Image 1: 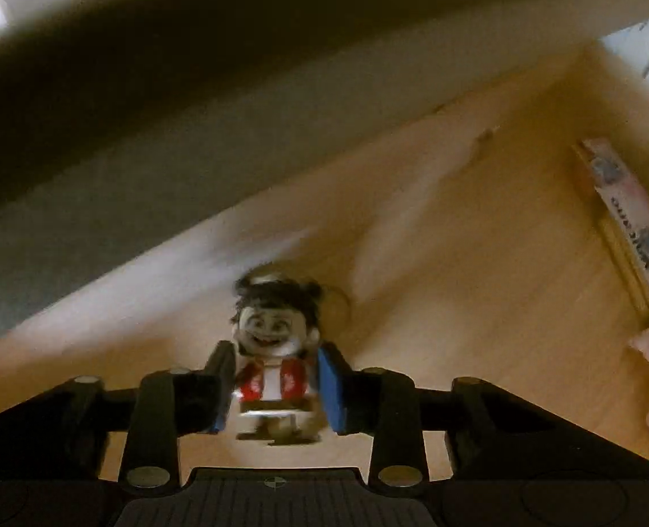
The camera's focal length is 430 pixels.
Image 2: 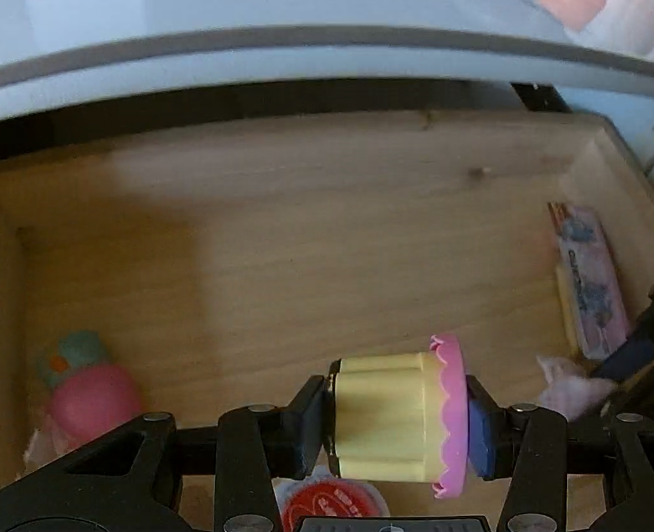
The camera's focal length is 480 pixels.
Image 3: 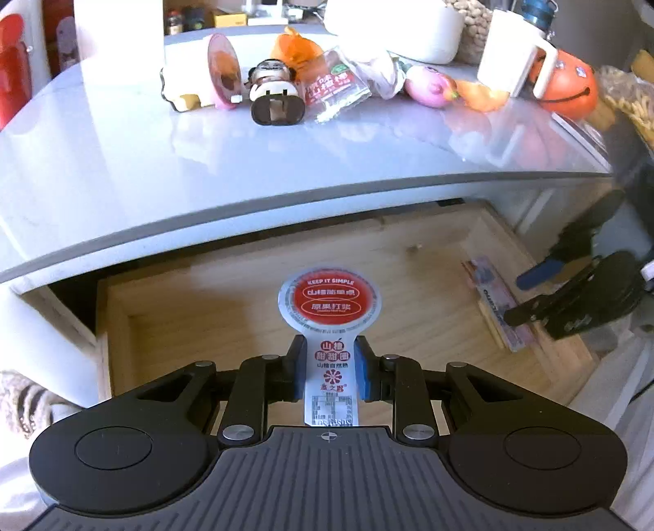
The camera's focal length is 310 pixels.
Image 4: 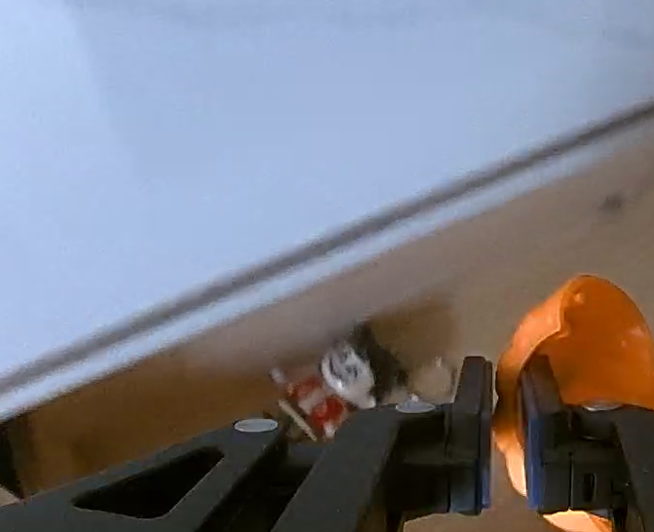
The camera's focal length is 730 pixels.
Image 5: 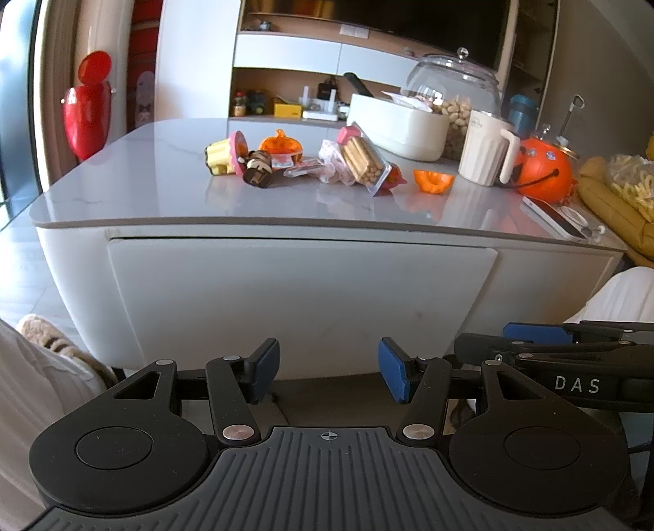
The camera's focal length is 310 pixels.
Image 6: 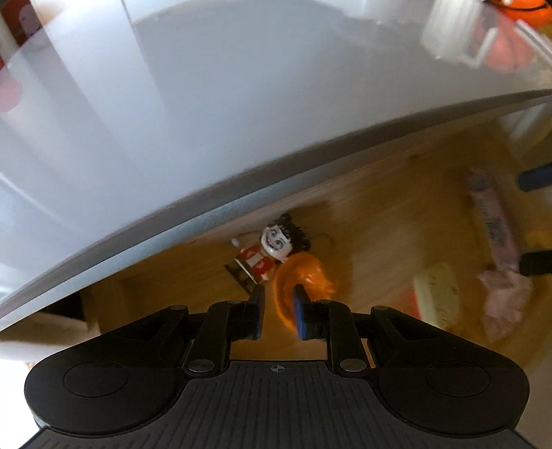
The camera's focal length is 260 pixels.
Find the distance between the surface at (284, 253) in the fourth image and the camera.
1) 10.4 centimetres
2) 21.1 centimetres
2
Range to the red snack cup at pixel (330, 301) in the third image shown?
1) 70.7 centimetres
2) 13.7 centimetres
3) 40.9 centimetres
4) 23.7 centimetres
2
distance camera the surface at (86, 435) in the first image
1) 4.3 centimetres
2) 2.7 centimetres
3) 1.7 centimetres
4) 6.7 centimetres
4
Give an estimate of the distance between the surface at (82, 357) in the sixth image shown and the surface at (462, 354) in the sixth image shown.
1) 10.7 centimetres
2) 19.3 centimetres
1
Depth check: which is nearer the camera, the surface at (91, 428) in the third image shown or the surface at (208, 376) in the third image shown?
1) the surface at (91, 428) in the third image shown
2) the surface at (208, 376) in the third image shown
1
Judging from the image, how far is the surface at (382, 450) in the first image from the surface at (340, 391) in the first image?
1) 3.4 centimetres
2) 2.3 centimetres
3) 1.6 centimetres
1
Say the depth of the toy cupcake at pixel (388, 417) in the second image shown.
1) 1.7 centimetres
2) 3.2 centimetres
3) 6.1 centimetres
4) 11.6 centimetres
4
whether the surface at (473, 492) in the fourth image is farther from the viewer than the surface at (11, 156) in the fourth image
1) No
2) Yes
1
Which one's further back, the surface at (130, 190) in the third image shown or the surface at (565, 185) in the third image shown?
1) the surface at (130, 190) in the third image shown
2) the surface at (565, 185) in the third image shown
2
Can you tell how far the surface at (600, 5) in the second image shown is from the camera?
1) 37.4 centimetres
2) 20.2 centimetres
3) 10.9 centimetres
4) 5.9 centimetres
2
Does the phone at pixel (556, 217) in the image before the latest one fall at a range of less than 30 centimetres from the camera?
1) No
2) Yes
1
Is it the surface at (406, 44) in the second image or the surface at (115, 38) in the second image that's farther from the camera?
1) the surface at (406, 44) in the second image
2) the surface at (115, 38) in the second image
1
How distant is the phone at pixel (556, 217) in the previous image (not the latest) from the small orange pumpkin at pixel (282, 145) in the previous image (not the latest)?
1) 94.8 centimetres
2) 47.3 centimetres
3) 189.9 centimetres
2
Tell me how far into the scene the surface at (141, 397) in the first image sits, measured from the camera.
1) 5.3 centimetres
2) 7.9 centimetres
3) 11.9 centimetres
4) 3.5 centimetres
2
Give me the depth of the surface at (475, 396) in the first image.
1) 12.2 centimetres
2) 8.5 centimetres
2
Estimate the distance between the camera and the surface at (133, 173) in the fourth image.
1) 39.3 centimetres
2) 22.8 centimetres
2
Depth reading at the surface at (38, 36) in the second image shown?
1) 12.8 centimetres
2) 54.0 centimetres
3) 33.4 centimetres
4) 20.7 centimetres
1
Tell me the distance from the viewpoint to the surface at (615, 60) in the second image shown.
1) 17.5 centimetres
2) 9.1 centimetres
1
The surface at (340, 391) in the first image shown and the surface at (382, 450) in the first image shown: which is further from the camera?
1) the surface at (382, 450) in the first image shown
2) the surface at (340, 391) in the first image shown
2
